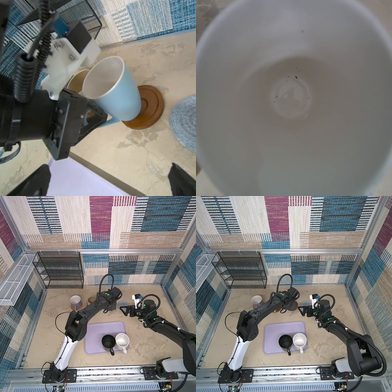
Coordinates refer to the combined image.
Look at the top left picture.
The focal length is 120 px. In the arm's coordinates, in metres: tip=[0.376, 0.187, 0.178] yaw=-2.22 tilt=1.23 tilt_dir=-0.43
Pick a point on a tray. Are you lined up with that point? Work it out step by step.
Tray: pixel (88, 193)
Where the gripper would land if lowered straight down: (159, 193)
Error right in the image: about -0.145 m
Error up in the image: about 0.008 m
Image right, in the arm's axes = (cos(yaw), sin(yaw)) = (cos(-2.22), sin(-2.22)) = (-0.605, -0.797)
Image up, in the arm's axes = (-sin(yaw), cos(yaw)) = (0.797, -0.605)
Move = error right * image right + error up * image up = -0.145 * (-0.605, -0.797) + 0.008 * (0.797, -0.605) = (0.094, 0.111) m
Target = tip + move = (0.376, 0.187) + (0.094, 0.111) = (0.470, 0.298) m
Length of the move = sqrt(0.094^2 + 0.111^2) = 0.145 m
Lined up (within 0.02 m)? 0.145 >= 0.02, so no
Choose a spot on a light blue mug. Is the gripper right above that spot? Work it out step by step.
Light blue mug: pixel (112, 90)
Where the gripper would land if lowered straight down: (159, 193)
Error right in the image: about -0.005 m
Error up in the image: about 0.108 m
Image right, in the arm's axes = (cos(yaw), sin(yaw)) = (cos(-2.22), sin(-2.22)) = (-0.605, -0.797)
Image up, in the arm's axes = (-sin(yaw), cos(yaw)) = (0.797, -0.605)
Move = error right * image right + error up * image up = -0.005 * (-0.605, -0.797) + 0.108 * (0.797, -0.605) = (0.089, -0.061) m
Target = tip + move = (0.376, 0.187) + (0.089, -0.061) = (0.465, 0.126) m
Length of the move = sqrt(0.089^2 + (-0.061)^2) = 0.108 m
Lined up (within 0.02 m)? 0.108 >= 0.02, so no
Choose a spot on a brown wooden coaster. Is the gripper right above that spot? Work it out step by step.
Brown wooden coaster: pixel (150, 106)
Where the gripper would land if lowered straight down: (159, 193)
Error right in the image: about 0.024 m (measured in the arm's xy plane; from this camera angle, the point appears left of the landing spot)
Error up in the image: about 0.149 m
Image right, in the arm's axes = (cos(yaw), sin(yaw)) = (cos(-2.22), sin(-2.22)) = (-0.605, -0.797)
Image up, in the arm's axes = (-sin(yaw), cos(yaw)) = (0.797, -0.605)
Move = error right * image right + error up * image up = 0.024 * (-0.605, -0.797) + 0.149 * (0.797, -0.605) = (0.104, -0.109) m
Target = tip + move = (0.376, 0.187) + (0.104, -0.109) = (0.480, 0.078) m
Length of the move = sqrt(0.104^2 + (-0.109)^2) = 0.151 m
Lined up (within 0.02 m)? 0.151 >= 0.02, so no
